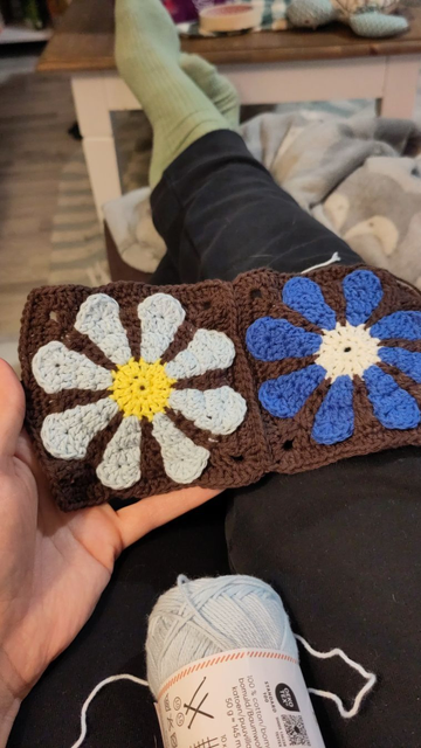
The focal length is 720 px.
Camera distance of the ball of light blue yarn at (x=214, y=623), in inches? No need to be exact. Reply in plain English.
The camera is separated from the ball of light blue yarn at (x=214, y=623) by 11 in.

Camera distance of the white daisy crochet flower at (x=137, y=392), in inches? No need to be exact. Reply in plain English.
The camera is separated from the white daisy crochet flower at (x=137, y=392) by 13 in.

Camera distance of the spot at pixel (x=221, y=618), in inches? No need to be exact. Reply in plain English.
The camera is separated from the spot at pixel (x=221, y=618) by 11 in.

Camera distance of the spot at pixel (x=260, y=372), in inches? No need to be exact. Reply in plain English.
The camera is separated from the spot at pixel (x=260, y=372) by 14 in.

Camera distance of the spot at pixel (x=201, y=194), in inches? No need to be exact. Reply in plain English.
The camera is separated from the spot at pixel (x=201, y=194) by 18 in.

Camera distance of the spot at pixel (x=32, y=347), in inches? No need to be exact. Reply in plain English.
The camera is separated from the spot at pixel (x=32, y=347) by 13 in.

